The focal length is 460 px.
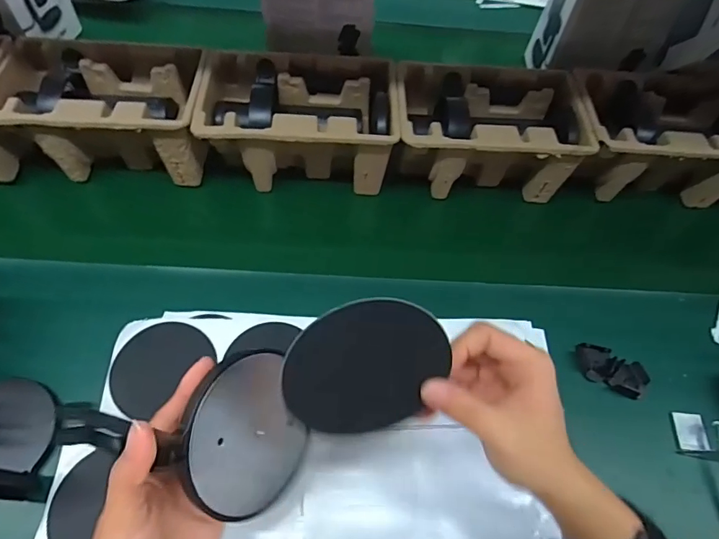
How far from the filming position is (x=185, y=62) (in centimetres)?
55.6

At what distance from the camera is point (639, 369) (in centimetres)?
47.5

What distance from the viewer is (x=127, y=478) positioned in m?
0.224

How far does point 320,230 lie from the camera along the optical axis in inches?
24.28

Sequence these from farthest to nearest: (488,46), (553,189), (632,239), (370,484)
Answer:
(488,46) → (632,239) → (553,189) → (370,484)

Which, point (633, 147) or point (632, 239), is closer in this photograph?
point (633, 147)

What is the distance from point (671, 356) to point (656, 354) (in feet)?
0.072

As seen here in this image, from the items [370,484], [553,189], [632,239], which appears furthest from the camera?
[632,239]

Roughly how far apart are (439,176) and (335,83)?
0.182 metres

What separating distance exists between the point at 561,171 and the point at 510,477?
16.19 inches

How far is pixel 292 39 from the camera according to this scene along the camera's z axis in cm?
64.6

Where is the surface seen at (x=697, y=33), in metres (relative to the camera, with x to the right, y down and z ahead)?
(0.441, -0.309, 0.596)

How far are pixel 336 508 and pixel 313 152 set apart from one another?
393 mm

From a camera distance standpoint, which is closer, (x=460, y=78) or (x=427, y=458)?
(x=427, y=458)

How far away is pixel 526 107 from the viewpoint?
585mm

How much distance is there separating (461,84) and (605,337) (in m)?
0.343

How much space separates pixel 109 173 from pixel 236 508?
1.608 feet

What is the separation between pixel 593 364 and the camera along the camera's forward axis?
48.2 cm

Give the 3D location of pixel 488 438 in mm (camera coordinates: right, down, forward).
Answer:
(75, 98, 264)

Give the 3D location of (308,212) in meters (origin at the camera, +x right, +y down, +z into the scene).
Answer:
(-0.068, -0.077, 0.612)

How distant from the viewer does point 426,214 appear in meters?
0.605

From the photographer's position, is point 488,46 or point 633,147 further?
point 488,46

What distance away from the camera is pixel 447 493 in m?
0.394
